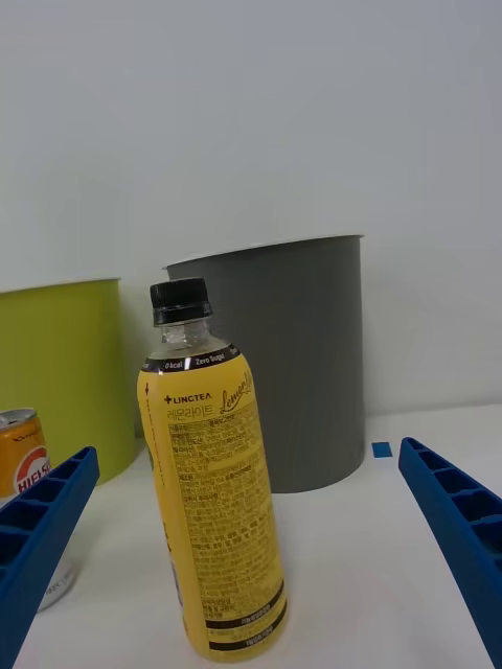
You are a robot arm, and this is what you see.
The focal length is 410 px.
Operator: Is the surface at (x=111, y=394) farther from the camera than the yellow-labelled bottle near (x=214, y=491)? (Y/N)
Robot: Y
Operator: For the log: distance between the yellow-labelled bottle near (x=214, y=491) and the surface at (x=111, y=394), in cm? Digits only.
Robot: 30.9
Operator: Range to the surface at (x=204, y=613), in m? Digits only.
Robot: 0.216
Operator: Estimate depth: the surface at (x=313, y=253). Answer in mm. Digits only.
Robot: 337
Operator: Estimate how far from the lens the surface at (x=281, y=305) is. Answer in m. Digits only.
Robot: 0.342
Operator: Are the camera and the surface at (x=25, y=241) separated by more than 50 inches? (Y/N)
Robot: N
